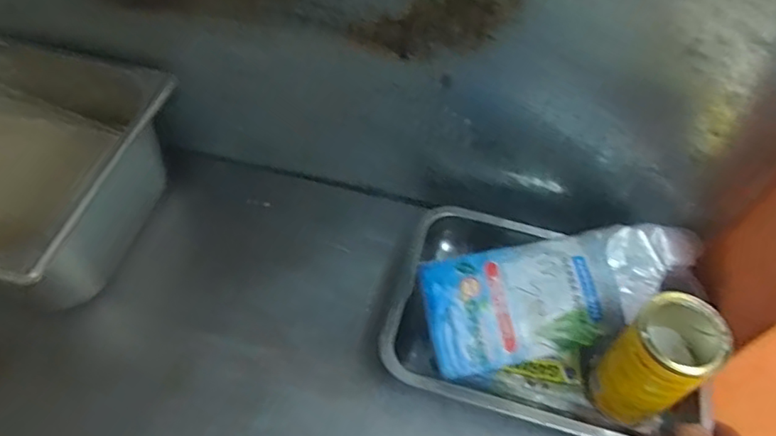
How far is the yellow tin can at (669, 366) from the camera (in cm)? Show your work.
Opposite edges: (713, 306), (605, 415)
Real size ~ 13.8 cm
Size in the image = sqrt((713 - 605)**2 + (415 - 306)**2) = 153 px
Focal length ~ 570 px
Distance from the camera = focal length * real size / size in the image = 570 * 13.8 / 153 = 51.4 cm
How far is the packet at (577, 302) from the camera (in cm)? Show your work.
Opposite edges: (422, 303), (701, 247)
Real size ~ 28.1 cm
Size in the image = sqrt((701 - 422)**2 + (303 - 247)**2) = 285 px
Distance from the camera = focal length * real size / size in the image = 570 * 28.1 / 285 = 56.2 cm
